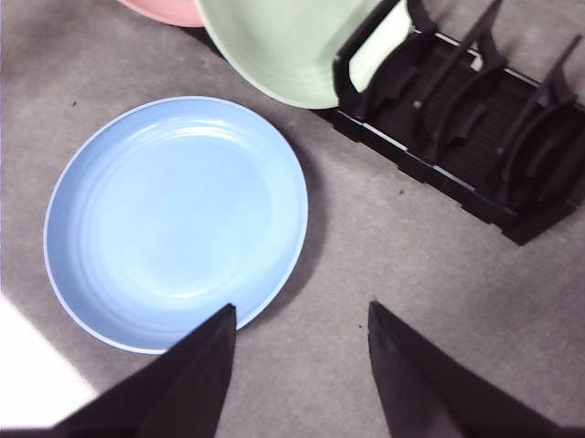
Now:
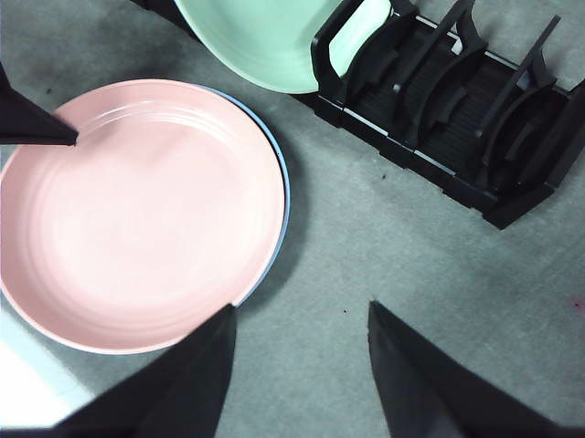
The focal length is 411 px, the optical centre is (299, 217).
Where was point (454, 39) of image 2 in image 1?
[474, 56]
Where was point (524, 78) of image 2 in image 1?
[544, 96]
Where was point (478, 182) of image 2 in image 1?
[498, 198]
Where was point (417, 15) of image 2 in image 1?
[436, 32]
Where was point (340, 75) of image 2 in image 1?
[360, 91]
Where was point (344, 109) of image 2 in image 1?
[363, 125]
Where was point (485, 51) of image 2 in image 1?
[505, 68]
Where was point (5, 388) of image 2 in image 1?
[24, 393]
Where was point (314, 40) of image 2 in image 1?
[336, 57]
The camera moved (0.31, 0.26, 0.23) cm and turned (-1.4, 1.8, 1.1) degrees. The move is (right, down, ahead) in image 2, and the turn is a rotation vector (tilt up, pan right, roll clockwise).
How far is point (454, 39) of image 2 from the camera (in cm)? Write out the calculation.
Match in image 1: (474, 56)
Lens distortion: small
Corrected for the turn = (474, 56) rotated by (1.4, -1.8, -1.1) degrees = (457, 43)
Shift in y = 43 − 39 = 4 px, too small to triangulate
Depth by eye ≈ 32.3 cm
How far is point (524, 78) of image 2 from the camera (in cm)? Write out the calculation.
Match in image 1: (544, 96)
Lens distortion: small
Corrected for the turn = (544, 96) rotated by (1.4, -1.8, -1.1) degrees = (526, 83)
Shift in y = 83 − 78 = 5 px, too small to triangulate
Depth by eye ≈ 30.9 cm
